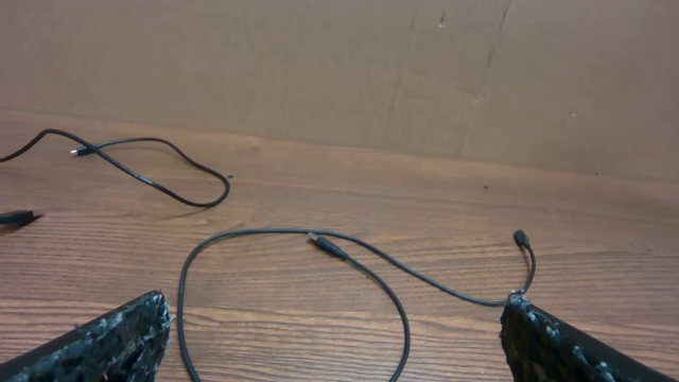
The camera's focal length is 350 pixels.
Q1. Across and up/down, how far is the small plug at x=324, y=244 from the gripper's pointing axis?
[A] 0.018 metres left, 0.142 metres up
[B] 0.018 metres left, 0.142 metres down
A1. [B]

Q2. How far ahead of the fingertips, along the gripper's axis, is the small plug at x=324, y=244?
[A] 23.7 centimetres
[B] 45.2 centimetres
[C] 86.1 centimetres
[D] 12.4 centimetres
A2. [A]

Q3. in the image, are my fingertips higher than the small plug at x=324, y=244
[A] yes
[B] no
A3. [B]

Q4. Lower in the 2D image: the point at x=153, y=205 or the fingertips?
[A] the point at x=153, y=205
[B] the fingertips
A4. [B]

